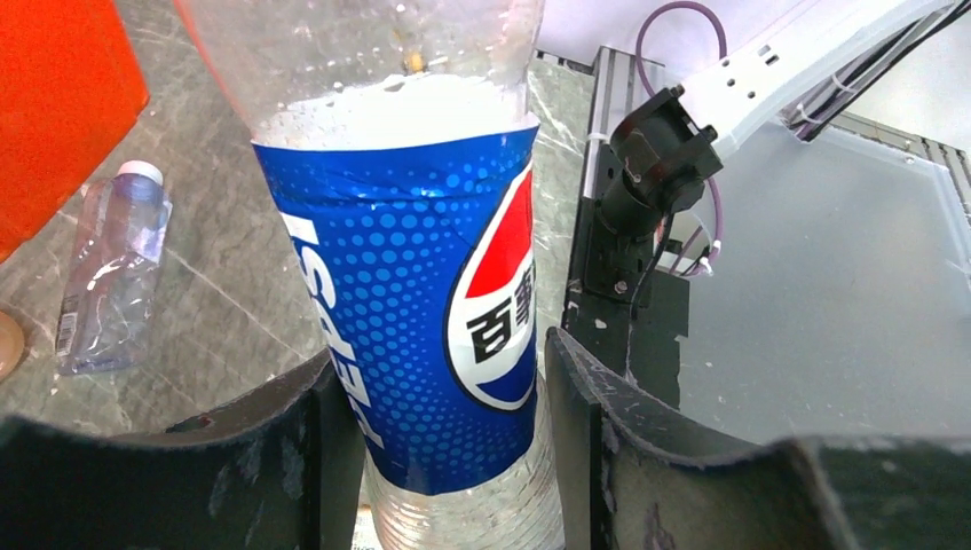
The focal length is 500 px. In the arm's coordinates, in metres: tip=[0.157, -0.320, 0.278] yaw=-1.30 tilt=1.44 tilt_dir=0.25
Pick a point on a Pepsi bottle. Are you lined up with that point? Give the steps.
Pepsi bottle: pixel (376, 86)
Going straight down, the gripper lands at: (464, 336)
Offset right in the picture ≈ -0.026 m
Offset up in the picture ≈ -0.007 m, after correcting for the viewing angle (in raw pixels, the point is above the landing spot)
Picture right, in the arm's axes = (cos(yaw), sin(yaw)) = (cos(-1.30), sin(-1.30)) = (0.267, -0.964)
Picture up, in the arm's axes = (-sin(yaw), cos(yaw)) = (0.964, 0.267)
Move = offset right × picture right + offset up × picture up = -0.026 × (0.267, -0.964) + (-0.007) × (0.964, 0.267) = (-0.014, 0.023) m
Goal = tip + move = (0.157, -0.320) + (-0.014, 0.023) = (0.143, -0.297) m
Distance to move = √((-0.014)² + 0.023²) = 0.027 m
Lined up (within 0.02 m)? 0.027 ≥ 0.02, so no
